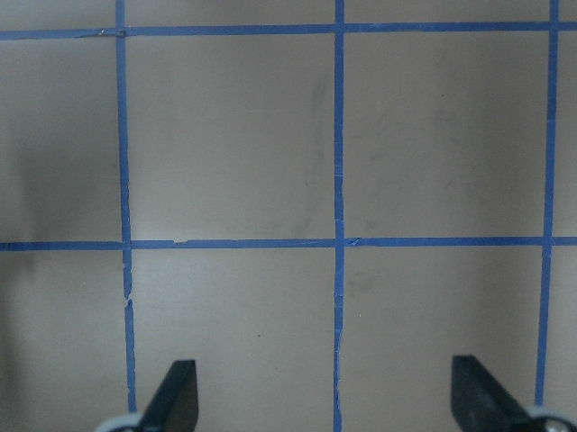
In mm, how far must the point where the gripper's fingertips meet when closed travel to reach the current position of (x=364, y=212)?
329

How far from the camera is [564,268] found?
0.478m

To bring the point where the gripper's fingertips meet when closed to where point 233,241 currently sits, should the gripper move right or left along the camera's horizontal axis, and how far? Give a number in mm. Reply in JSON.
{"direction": "left", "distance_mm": 77}

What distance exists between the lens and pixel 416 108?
46.4 cm

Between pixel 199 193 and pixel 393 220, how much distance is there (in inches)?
8.74

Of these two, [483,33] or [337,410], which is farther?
[337,410]

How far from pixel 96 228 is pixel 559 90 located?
0.541m

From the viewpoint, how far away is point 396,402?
0.495m

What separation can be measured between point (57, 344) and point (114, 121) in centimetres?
27.0

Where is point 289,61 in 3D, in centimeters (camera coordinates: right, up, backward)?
(0.0, 17.2, -46.1)

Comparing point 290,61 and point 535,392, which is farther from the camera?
point 535,392

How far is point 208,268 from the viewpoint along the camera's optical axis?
0.482m

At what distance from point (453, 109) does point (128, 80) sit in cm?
36.1

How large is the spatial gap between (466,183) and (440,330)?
17.3cm

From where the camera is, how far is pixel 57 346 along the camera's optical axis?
491mm

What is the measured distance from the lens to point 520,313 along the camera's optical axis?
484 millimetres

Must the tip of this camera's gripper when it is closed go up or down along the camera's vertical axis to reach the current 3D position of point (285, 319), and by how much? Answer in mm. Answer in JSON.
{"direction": "down", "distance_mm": 60}

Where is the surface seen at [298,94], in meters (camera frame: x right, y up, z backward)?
(0.010, 0.136, -0.464)

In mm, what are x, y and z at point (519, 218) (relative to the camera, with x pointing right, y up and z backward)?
(261, 0, -474)

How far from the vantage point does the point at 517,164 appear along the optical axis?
468 mm

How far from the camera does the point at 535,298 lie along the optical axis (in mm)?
482

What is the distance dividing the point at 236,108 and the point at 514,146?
1.024 feet

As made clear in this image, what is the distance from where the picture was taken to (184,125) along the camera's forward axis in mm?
468

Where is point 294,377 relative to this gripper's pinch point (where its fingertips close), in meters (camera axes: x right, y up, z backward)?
(-0.006, -0.131, -0.333)
